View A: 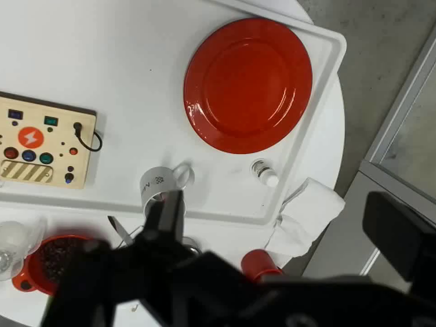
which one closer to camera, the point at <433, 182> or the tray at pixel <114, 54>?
The tray at pixel <114, 54>.
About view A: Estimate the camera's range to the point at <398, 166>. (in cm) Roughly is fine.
188 centimeters.
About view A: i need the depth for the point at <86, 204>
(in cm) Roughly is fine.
65 centimeters.
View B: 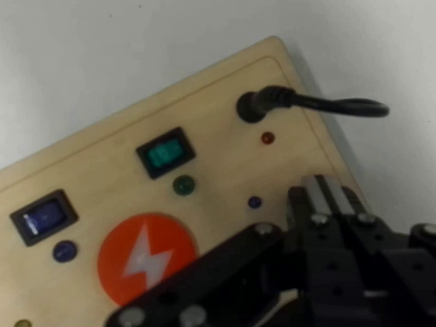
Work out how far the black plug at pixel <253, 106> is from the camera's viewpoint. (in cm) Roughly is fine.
16 centimeters.
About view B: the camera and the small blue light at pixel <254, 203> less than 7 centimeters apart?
Nope.
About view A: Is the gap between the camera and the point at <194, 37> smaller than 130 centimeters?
Yep.
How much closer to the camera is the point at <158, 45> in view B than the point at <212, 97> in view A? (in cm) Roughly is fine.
44 centimeters.
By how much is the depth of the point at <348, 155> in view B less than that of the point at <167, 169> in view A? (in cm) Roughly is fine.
47 centimeters.
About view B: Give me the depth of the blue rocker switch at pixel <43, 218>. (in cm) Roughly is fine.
16 centimeters.
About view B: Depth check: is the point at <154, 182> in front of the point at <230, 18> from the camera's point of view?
Yep.
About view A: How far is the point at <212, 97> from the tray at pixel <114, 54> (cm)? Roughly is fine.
19 centimeters.
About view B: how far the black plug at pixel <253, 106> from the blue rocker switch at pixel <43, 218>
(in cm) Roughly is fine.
9 centimeters.
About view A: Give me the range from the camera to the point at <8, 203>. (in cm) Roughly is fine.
61 centimeters.
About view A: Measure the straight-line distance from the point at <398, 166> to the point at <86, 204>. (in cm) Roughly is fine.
176 centimeters.
